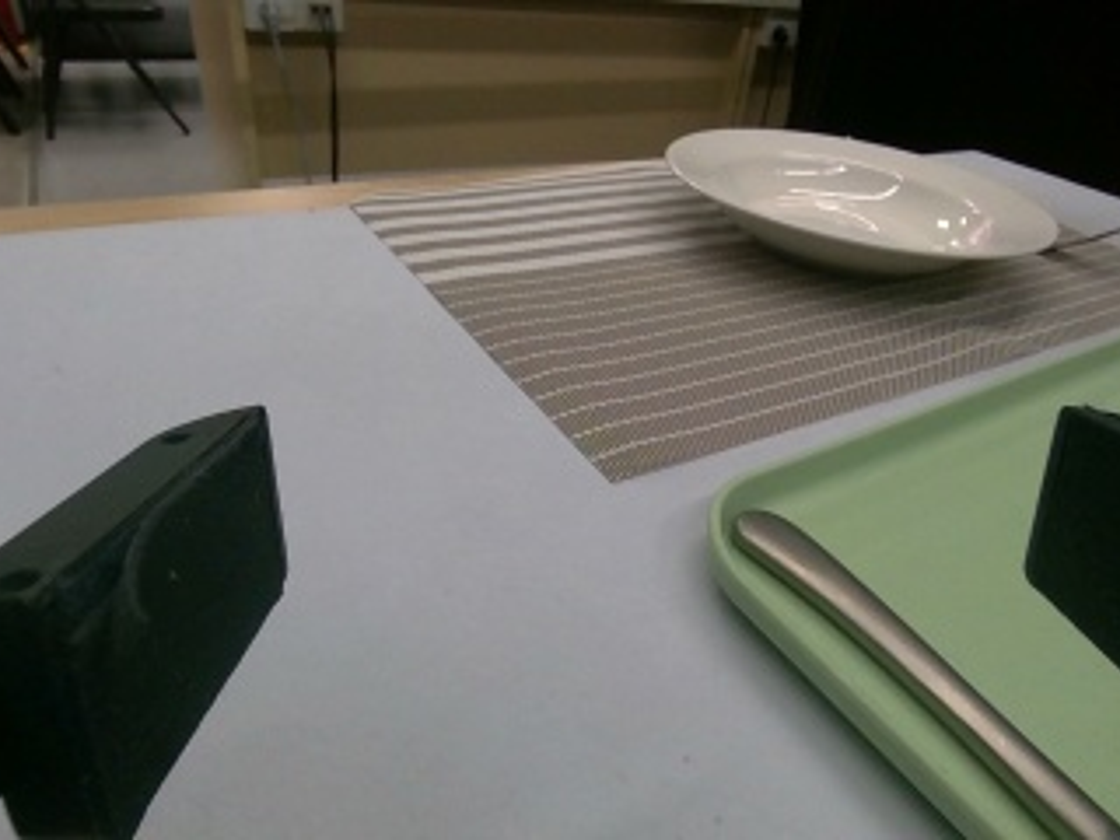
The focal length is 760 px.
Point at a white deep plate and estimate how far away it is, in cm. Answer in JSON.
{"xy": [859, 204], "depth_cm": 48.0}
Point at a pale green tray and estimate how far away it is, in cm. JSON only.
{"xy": [915, 498], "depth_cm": 24.2}
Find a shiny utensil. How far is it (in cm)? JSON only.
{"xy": [771, 540], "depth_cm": 20.7}
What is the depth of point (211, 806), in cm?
14.3
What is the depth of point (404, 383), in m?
0.27
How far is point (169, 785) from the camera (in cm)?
14.5
